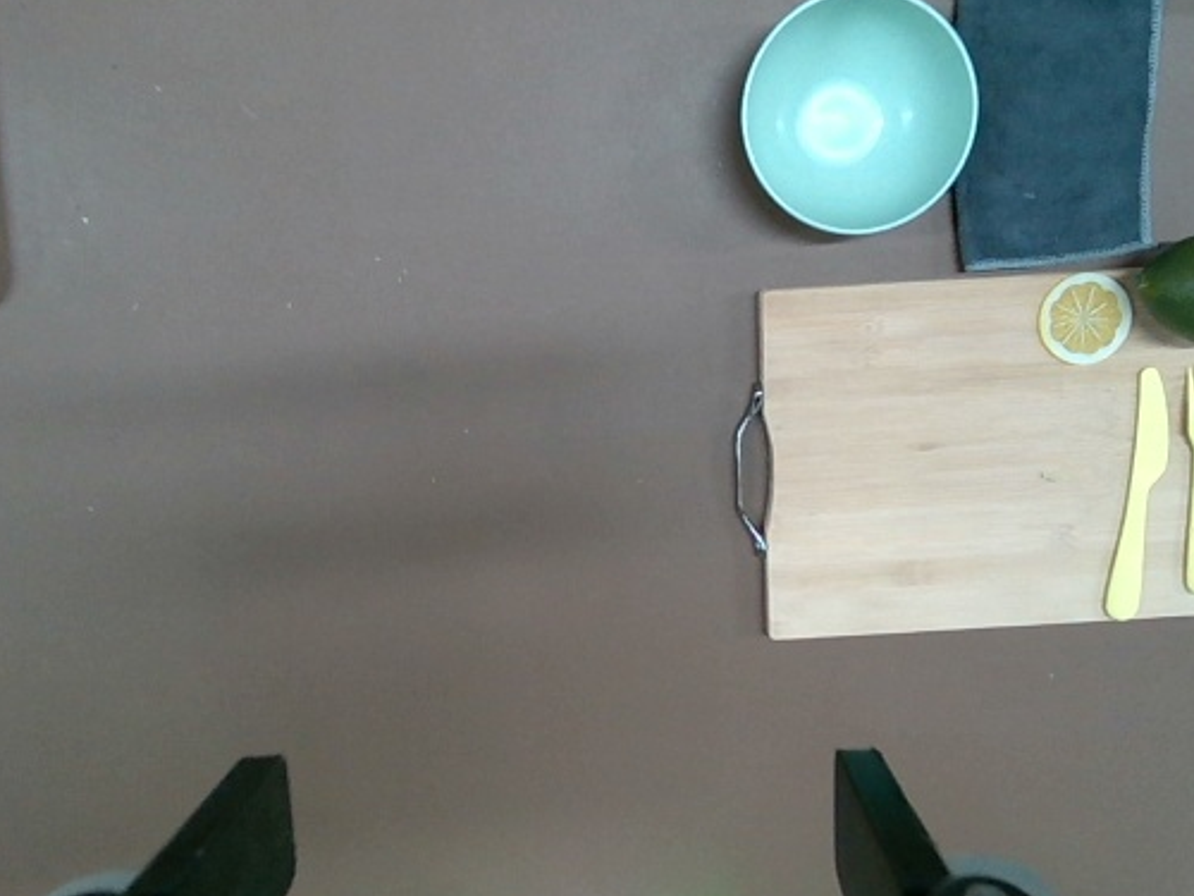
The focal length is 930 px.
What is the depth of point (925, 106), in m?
0.54
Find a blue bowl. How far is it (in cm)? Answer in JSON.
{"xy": [863, 80], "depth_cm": 55.1}
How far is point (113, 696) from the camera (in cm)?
63.8
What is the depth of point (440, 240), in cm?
57.8
